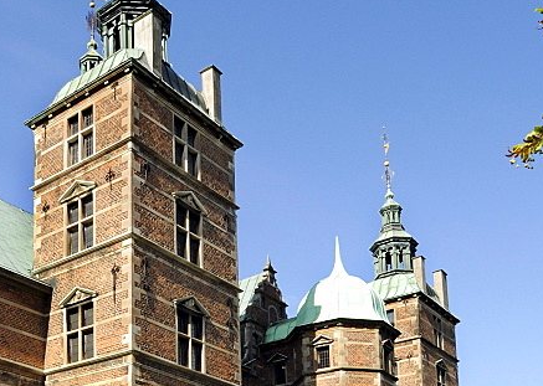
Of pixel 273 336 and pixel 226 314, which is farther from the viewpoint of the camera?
pixel 273 336

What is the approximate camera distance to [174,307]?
3224 centimetres

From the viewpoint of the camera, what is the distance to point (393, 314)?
53.2m

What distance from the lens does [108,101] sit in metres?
33.4

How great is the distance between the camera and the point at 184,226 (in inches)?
1349

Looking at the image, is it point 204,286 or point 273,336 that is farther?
point 273,336

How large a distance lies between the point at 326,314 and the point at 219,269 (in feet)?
31.1

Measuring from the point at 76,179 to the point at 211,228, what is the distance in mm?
5746

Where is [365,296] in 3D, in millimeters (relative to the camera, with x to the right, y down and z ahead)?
(4439, 4951, 44505)

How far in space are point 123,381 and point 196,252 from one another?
7.06 meters

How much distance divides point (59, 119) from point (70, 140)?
3.88 feet

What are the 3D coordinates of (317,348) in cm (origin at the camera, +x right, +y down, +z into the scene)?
(214, 732, 4338)

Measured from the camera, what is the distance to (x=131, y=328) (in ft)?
96.8

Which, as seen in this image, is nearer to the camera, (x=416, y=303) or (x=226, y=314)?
(x=226, y=314)

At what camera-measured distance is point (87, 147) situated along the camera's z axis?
111 ft

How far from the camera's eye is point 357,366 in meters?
42.7

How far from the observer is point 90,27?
43725 millimetres

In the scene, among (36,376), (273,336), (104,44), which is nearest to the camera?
(36,376)

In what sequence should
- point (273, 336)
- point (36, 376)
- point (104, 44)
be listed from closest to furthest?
point (36, 376), point (104, 44), point (273, 336)

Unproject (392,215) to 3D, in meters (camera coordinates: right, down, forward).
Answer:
(7.25, 1.44, 57.83)

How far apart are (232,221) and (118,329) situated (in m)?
8.77

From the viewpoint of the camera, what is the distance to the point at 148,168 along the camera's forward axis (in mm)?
32605

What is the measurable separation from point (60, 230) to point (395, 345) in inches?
980
